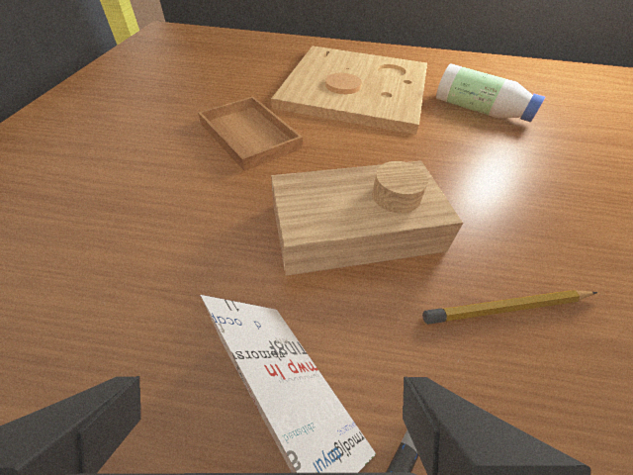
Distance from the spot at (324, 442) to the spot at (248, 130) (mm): 321
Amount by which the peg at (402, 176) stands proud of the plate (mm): 19
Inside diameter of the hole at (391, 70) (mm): 42
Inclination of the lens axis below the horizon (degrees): 49
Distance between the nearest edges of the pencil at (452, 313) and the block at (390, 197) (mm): 49
